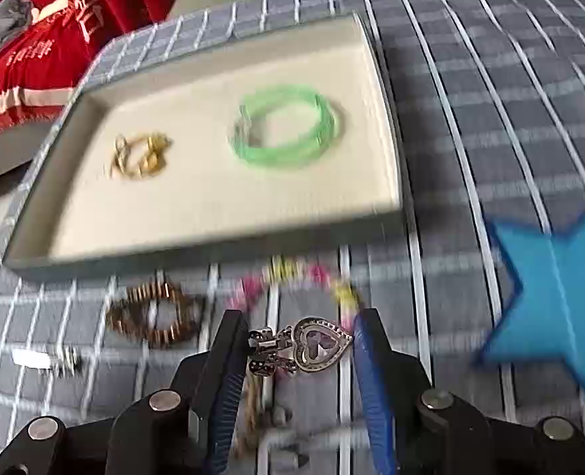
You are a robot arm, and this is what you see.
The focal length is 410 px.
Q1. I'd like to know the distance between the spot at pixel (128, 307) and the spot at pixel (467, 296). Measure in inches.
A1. roughly 7.7 inches

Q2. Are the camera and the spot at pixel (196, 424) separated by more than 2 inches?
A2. Yes.

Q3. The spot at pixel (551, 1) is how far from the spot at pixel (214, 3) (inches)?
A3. Close to 21.6 inches.

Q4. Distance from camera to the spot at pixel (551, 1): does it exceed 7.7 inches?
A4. Yes.

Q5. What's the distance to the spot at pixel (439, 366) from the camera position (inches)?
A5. The spot at pixel (439, 366) sits about 7.2 inches away.

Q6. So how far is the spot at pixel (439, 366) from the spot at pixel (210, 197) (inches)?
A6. Roughly 7.1 inches in a straight line.

